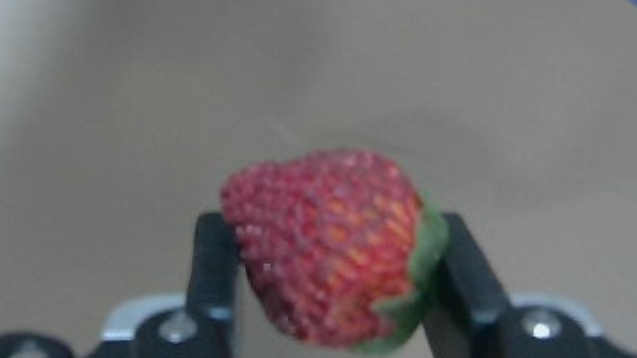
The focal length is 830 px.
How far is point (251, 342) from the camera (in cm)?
20.7
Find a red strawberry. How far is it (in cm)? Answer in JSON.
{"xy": [340, 241], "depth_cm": 13.2}
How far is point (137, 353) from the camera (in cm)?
10.7
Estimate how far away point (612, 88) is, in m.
0.18
